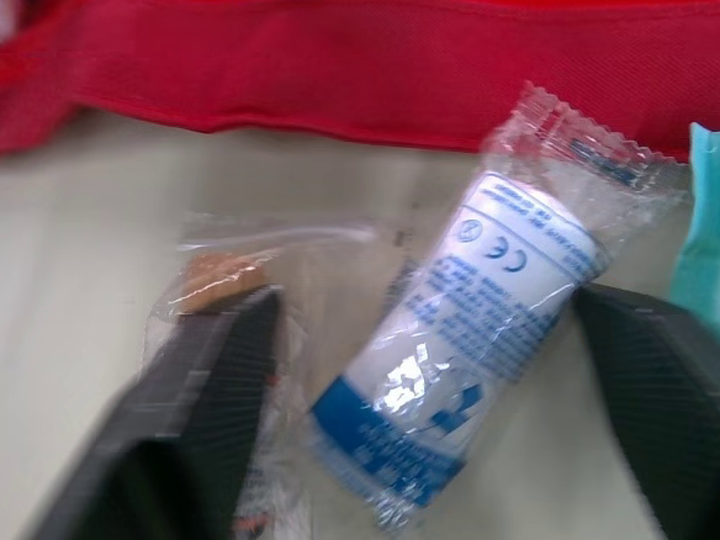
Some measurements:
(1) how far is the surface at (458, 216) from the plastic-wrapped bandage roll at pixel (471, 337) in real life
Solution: ~2.4 cm
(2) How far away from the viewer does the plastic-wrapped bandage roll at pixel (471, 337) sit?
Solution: ~9.1 cm
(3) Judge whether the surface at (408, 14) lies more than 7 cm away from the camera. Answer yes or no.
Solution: Yes
